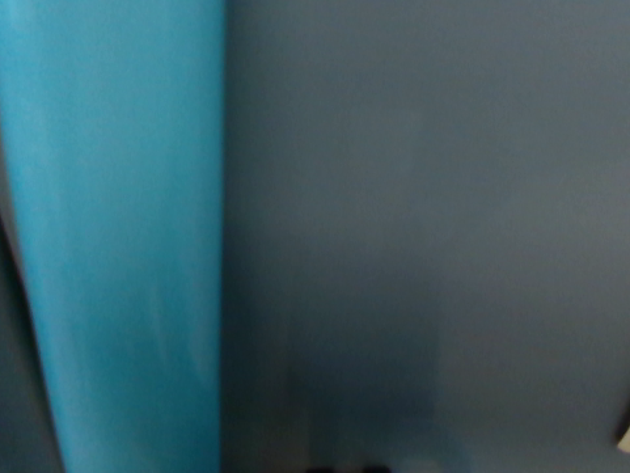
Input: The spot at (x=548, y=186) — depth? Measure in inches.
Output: It's 4.8 in away.
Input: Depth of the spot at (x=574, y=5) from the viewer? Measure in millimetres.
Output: It's 108 mm away.
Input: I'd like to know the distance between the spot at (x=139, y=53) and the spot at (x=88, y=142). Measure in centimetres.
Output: Somewhere around 1.3 cm.
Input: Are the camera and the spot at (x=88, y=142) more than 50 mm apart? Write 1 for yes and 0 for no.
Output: 1
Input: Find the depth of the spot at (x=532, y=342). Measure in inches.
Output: Close to 5.4 in.
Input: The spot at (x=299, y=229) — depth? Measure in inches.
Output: It's 5.1 in away.
